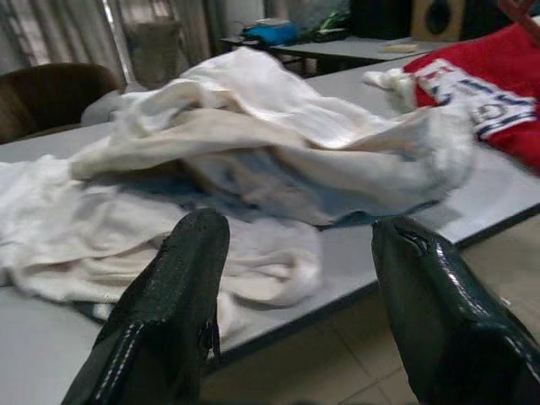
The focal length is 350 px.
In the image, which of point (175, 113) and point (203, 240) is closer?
point (203, 240)

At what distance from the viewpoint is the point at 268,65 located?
410mm

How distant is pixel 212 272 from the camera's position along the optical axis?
8.4cm

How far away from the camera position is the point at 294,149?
0.271 m

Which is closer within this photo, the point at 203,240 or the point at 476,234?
the point at 203,240

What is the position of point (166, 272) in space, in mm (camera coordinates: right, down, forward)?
(-21, 13, 68)

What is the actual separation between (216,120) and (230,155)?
34 millimetres

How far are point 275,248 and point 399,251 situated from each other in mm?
226

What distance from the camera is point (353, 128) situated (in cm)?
32.8

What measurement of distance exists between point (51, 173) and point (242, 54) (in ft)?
1.093

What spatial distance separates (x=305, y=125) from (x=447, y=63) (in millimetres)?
393

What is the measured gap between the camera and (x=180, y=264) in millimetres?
71

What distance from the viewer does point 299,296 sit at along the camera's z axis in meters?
0.253

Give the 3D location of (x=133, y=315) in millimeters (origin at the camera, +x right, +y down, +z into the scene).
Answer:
(-24, 19, 60)

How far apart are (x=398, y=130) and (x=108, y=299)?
0.267 meters

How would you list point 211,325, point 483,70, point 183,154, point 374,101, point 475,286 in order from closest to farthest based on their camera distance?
point 475,286
point 211,325
point 183,154
point 483,70
point 374,101

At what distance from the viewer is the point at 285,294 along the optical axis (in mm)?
252

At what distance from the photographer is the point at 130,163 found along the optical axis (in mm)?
309

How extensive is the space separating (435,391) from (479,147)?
0.493m

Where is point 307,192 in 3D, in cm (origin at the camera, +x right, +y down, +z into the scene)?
(3.2, -1.2, 31.6)

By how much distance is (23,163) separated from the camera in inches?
22.59

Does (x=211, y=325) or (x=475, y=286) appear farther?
(x=211, y=325)

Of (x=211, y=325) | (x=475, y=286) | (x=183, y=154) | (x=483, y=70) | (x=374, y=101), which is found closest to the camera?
(x=475, y=286)
